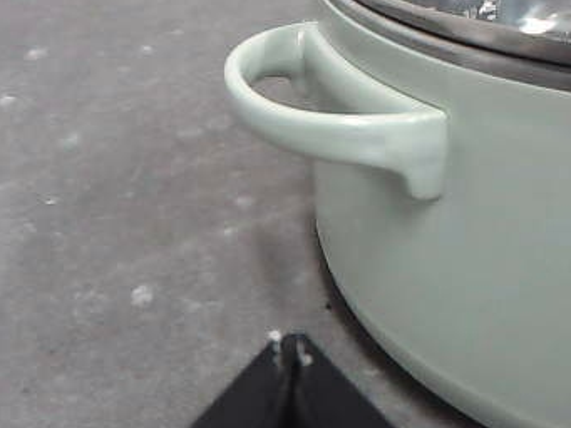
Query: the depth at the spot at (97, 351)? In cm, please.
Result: Approximately 30.1 centimeters.
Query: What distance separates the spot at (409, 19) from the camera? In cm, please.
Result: 18.5 centimeters.
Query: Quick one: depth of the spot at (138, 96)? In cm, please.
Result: It's about 48.3 centimeters away.
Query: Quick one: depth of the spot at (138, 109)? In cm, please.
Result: Looks like 47.0 centimeters.
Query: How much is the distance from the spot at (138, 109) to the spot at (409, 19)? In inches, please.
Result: They're about 12.2 inches apart.
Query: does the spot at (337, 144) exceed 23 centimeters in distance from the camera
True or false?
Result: false
